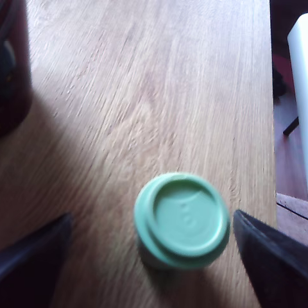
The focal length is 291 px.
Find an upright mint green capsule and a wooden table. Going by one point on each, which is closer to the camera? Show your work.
Upright mint green capsule: at (182, 220), depth ≈ 10.5 cm
Wooden table: at (144, 84), depth ≈ 19.6 cm
Depths: 10.5 < 19.6
Answer: upright mint green capsule
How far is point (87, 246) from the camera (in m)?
0.134
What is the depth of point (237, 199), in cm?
16.1
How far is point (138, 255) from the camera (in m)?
0.136
